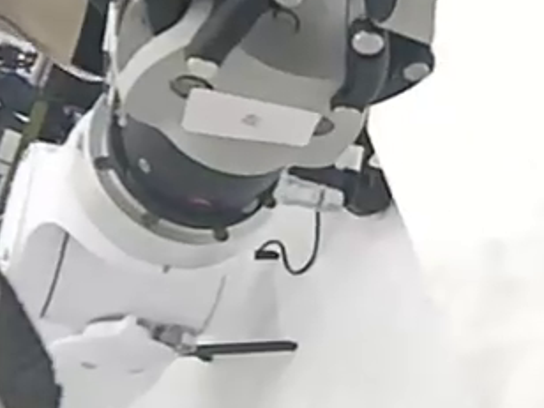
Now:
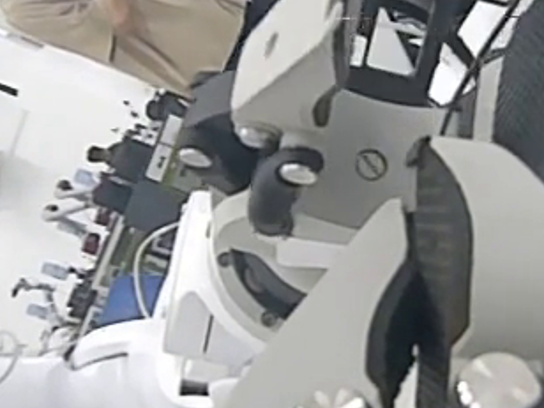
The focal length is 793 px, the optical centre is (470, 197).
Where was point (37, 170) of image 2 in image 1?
out of view
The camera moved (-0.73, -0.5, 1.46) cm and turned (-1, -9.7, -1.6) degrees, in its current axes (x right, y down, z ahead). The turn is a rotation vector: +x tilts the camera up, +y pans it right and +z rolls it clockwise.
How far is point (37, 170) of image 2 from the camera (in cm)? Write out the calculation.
In image 1: out of view, so can't triangulate
Depth by eye ~ 492.2 cm
